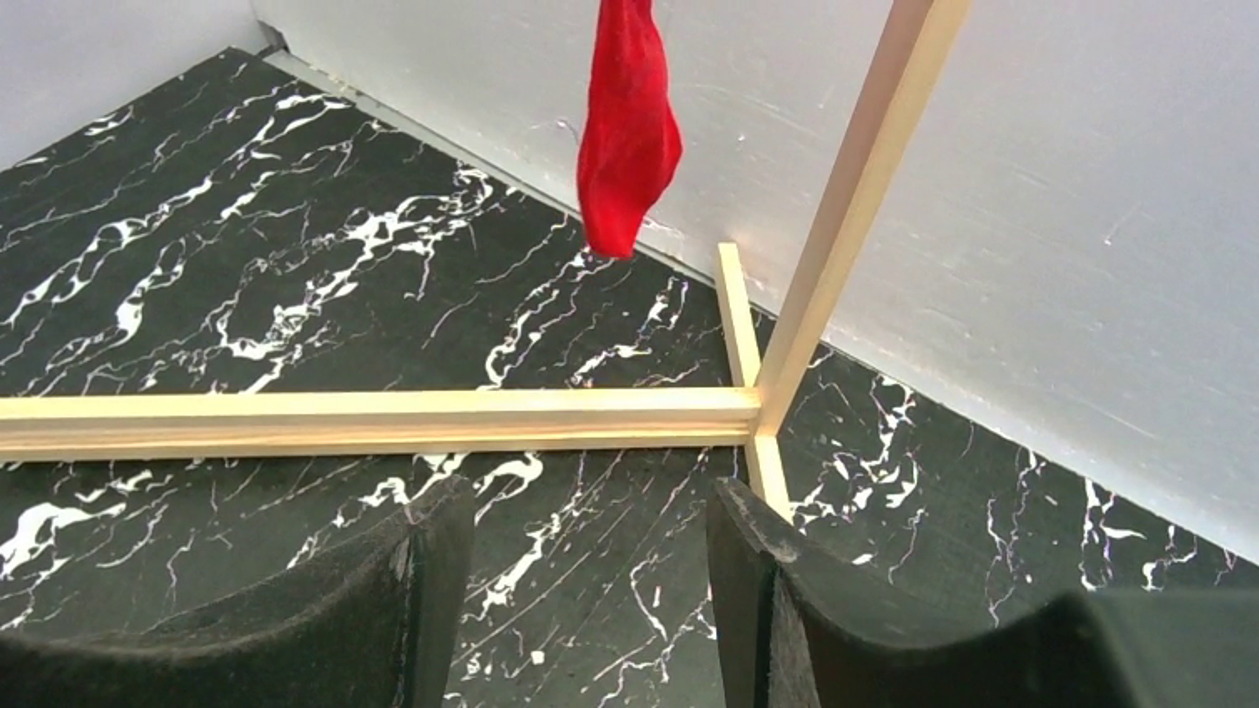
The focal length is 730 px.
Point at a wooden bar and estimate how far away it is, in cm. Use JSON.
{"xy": [817, 296], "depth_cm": 29.9}
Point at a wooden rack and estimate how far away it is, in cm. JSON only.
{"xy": [276, 424], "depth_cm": 36.4}
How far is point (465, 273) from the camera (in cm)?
47.2
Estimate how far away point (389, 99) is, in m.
0.563
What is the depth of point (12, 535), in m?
0.357
